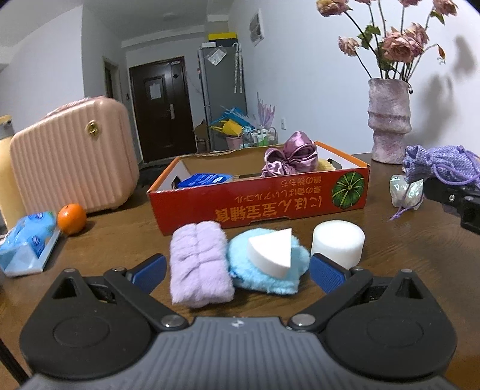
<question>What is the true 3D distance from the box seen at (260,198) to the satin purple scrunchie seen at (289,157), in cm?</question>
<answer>Close to 9cm.</answer>
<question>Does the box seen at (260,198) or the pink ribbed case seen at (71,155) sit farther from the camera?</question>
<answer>The pink ribbed case, by depth.</answer>
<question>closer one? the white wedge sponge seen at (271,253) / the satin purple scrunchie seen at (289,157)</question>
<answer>The white wedge sponge.</answer>
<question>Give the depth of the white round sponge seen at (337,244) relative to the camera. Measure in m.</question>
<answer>That's 0.20m.</answer>
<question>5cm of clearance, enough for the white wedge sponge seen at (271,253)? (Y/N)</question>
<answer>Y.</answer>
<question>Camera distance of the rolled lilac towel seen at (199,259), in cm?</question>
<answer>The depth is 20cm.</answer>
